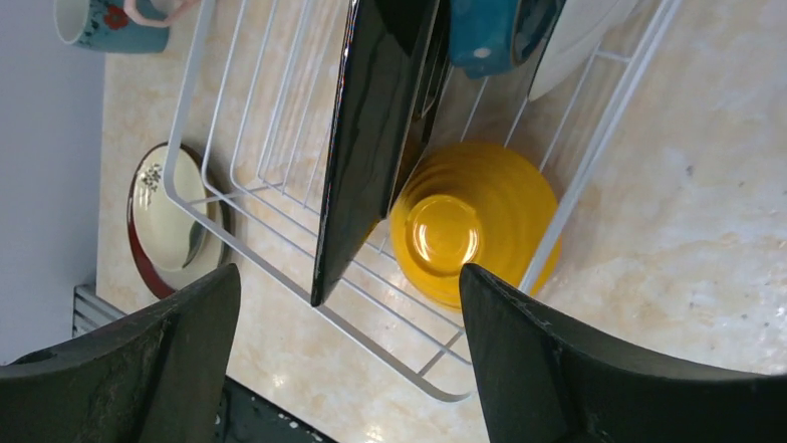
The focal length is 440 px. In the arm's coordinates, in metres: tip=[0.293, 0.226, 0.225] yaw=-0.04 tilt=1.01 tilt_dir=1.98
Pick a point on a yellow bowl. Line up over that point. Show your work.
Yellow bowl: at (475, 206)
Where the gripper would land: (481, 247)
Error right in the picture ≈ -0.004 m
Error up in the picture ≈ 0.024 m
Picture right, in the arm's axes = (cos(yaw), sin(yaw)) = (cos(-0.04), sin(-0.04)) = (0.999, -0.040)
Picture up, in the arm's axes = (-sin(yaw), cos(yaw)) = (0.040, 0.999)
Move = error right · picture right + error up · picture up = -0.004 · (0.999, -0.040) + 0.024 · (0.040, 0.999) = (-0.003, 0.024) m
Goal = tip + move = (0.293, 0.226) + (-0.003, 0.024) = (0.290, 0.250) m
Length of the move = √((-0.003)² + 0.024²) = 0.024 m
Already lined up (within 0.02 m)? 0.024 ≥ 0.02, so no
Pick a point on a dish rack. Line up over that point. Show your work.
Dish rack: at (280, 50)
Where the gripper would land: (481, 247)
Error right in the picture ≈ -0.233 m
Error up in the picture ≈ 0.186 m
Picture right, in the arm's axes = (cos(yaw), sin(yaw)) = (cos(-0.04), sin(-0.04)) = (0.999, -0.040)
Picture up, in the arm's axes = (-sin(yaw), cos(yaw)) = (0.040, 0.999)
Move = error right · picture right + error up · picture up = -0.233 · (0.999, -0.040) + 0.186 · (0.040, 0.999) = (-0.225, 0.195) m
Goal = tip + move = (0.293, 0.226) + (-0.225, 0.195) = (0.068, 0.421) m
Length of the move = √((-0.225)² + 0.195²) = 0.298 m
Already lined up (within 0.02 m)? 0.298 ≥ 0.02, so no
